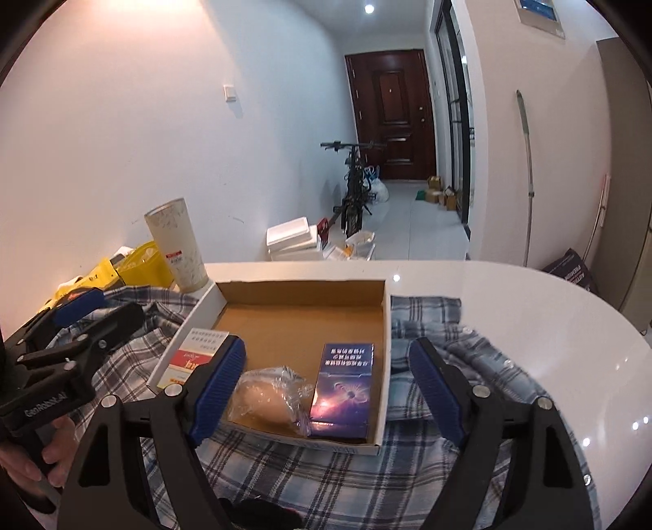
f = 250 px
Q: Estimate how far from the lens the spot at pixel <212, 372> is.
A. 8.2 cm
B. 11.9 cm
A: A.
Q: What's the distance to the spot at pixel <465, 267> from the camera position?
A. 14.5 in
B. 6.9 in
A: A.
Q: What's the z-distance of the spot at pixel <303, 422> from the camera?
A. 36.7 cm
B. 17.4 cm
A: B.
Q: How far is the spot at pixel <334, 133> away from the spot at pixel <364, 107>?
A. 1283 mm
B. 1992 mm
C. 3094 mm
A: A.
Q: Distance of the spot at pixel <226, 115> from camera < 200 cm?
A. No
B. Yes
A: B.
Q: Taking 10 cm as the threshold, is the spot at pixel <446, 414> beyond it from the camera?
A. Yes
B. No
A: B.
